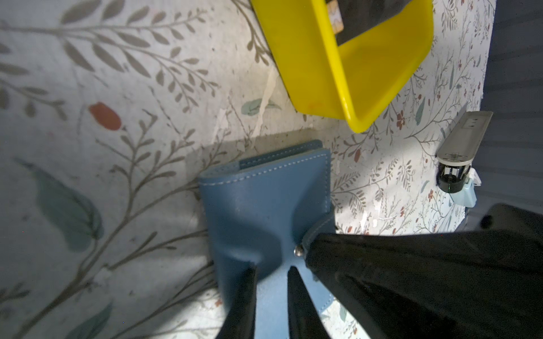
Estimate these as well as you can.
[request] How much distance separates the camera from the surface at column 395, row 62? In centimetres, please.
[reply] 10.9 centimetres
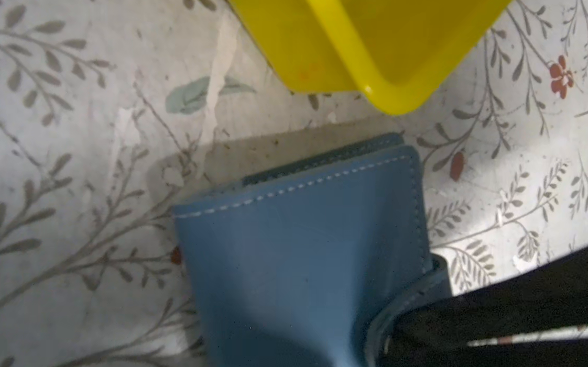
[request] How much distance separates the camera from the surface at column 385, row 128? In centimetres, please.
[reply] 12.2 centimetres
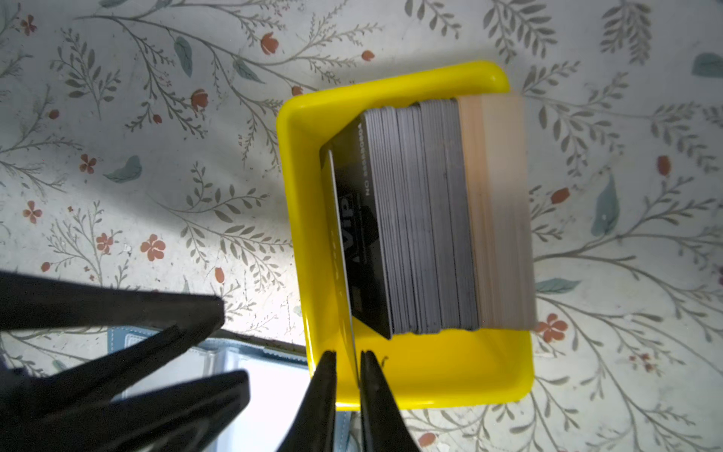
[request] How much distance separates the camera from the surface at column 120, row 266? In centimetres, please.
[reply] 17.0 centimetres
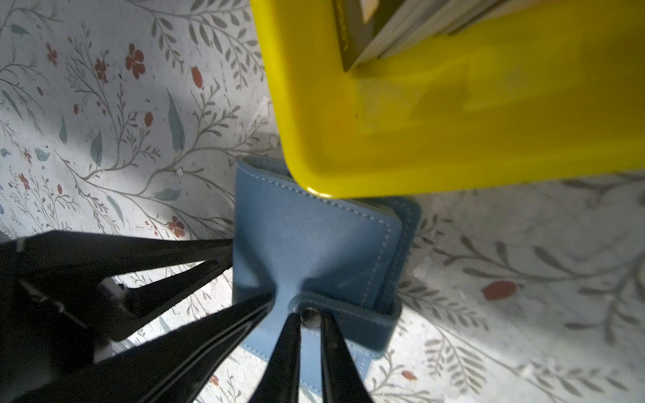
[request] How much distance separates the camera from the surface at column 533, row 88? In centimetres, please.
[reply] 6.4 centimetres
